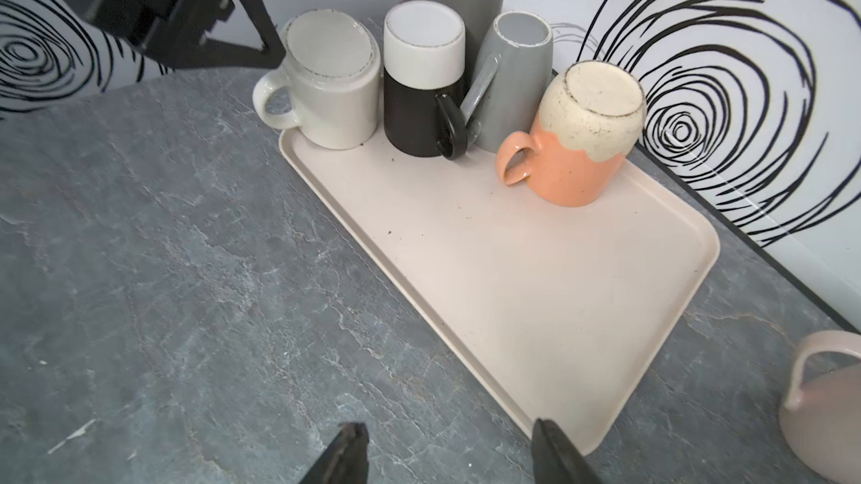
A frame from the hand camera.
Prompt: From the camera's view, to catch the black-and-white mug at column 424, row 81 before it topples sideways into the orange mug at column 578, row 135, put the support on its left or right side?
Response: right

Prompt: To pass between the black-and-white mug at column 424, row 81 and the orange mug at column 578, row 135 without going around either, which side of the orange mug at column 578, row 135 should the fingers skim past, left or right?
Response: left

